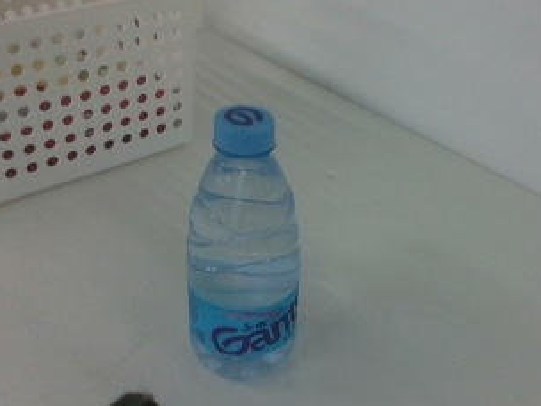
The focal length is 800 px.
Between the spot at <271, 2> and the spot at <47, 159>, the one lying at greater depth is the spot at <271, 2>.
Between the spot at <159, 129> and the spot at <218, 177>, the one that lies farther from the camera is the spot at <159, 129>.
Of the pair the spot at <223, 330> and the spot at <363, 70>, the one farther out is the spot at <363, 70>.
